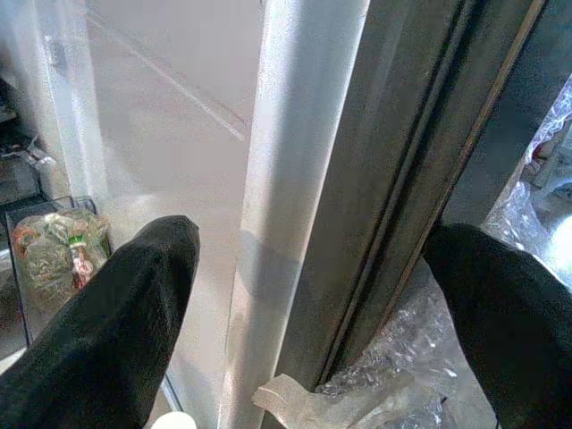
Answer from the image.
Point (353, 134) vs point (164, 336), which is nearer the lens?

point (164, 336)

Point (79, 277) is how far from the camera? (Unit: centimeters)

roughly 50.7cm

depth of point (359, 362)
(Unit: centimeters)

roughly 13.0cm

